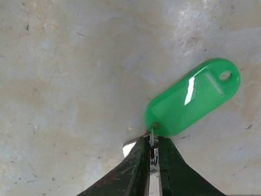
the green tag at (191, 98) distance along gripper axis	11 millimetres
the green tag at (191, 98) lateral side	Right
